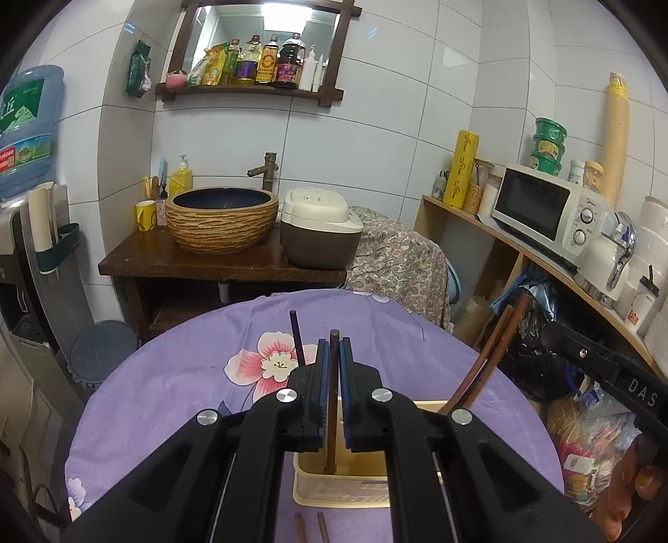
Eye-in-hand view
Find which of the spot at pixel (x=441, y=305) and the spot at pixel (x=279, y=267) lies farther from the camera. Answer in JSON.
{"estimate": "spot at pixel (x=441, y=305)"}
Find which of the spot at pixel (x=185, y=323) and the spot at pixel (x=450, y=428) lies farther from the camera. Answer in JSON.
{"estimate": "spot at pixel (x=185, y=323)"}
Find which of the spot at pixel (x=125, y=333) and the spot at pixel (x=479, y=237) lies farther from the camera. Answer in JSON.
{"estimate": "spot at pixel (x=479, y=237)"}
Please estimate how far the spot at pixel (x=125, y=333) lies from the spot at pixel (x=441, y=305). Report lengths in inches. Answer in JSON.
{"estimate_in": 45.3}
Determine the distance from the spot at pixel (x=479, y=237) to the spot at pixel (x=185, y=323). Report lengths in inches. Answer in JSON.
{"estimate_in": 46.1}
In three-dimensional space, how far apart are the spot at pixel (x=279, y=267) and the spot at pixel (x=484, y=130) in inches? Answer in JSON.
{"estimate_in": 45.1}
